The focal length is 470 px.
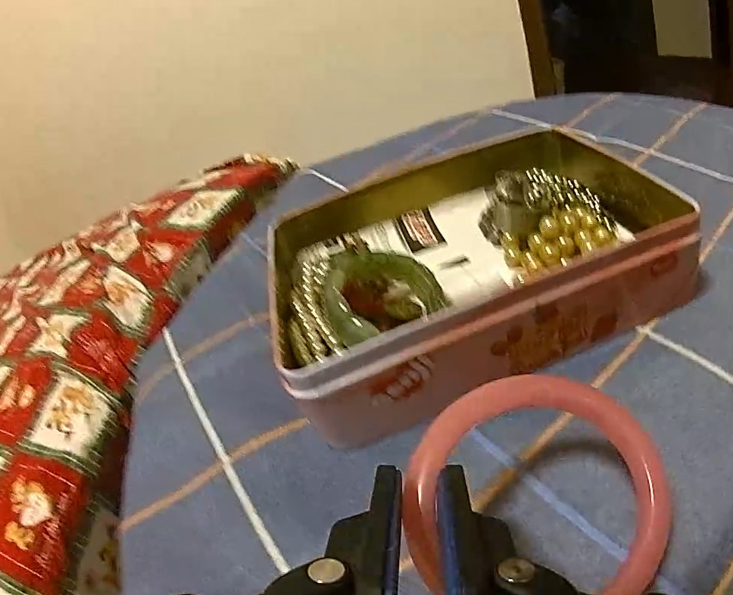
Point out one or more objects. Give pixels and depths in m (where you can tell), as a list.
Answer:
- green bangle (380, 300)
- pink bangle (630, 443)
- open pink tin (486, 337): 0.174 m

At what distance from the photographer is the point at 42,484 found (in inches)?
9.90

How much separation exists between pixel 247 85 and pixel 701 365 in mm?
1520

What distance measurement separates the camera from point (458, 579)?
0.07 m

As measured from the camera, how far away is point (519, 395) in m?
0.13

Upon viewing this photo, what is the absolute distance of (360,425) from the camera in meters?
0.18

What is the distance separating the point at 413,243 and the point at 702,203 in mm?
198

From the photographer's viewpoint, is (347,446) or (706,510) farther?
(347,446)

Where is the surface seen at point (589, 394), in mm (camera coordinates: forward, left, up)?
(125, -66, -28)

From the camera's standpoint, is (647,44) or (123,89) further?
(647,44)

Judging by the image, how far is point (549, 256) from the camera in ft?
0.74

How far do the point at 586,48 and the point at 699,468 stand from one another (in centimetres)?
313.1

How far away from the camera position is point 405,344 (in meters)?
0.17

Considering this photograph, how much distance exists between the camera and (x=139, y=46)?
1304 mm

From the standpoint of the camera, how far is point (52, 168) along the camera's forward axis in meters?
1.64

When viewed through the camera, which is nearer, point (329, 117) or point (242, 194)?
point (242, 194)

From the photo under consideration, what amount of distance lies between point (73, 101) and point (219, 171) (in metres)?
1.34

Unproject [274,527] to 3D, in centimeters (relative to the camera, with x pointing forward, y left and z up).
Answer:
(16.4, 3.8, -8.8)
